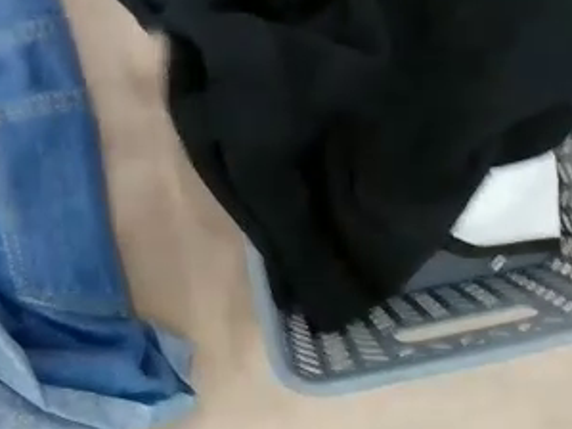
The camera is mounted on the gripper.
Input: Pixel [209, 23] or the white garment at [515, 196]: which one is farther away from the camera?
Output: the white garment at [515, 196]
Input: Depth of pixel [64, 389] from the viewer (cm)? A rough figure will do. Say it as you would aloud.
Output: thirty-six centimetres
Input: Pick the farther one: pixel [483, 274] or pixel [282, 293].
Output: pixel [483, 274]
Input: Check which of pixel [50, 138] and pixel [396, 192] is farther from the camera.
Output: pixel [50, 138]
Input: Report the depth value at pixel [115, 238]. I need it in cm. A rough figure will do. Say it as you would aloud.
Output: forty-two centimetres
Input: Distance from the white garment at [515, 196] to pixel [396, 192] (cm)? A rough figure will do. Say it as you would aloud.
Output: twelve centimetres
Input: Could you tell me how far apart pixel [115, 238] and pixel [483, 274] really are (cm)? A rough figure will do. Say it as you would aloud.
Output: twenty-four centimetres
